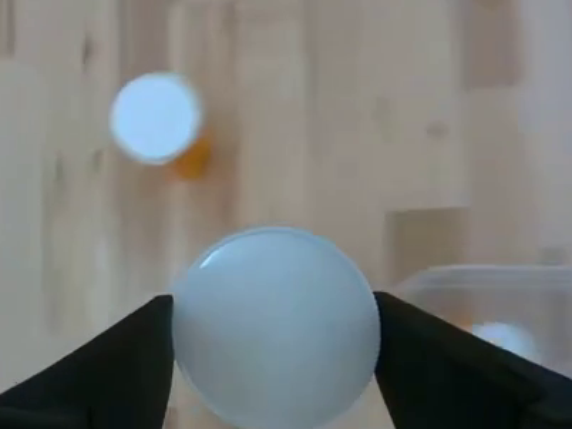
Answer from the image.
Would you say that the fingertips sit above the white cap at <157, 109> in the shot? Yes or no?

No.

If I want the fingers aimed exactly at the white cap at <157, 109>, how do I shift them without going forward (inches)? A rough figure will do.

Just 2 inches to the left and 1 inch up.

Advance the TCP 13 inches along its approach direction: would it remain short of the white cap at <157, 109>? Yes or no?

No.

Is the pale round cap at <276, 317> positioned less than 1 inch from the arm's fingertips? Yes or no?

Yes.

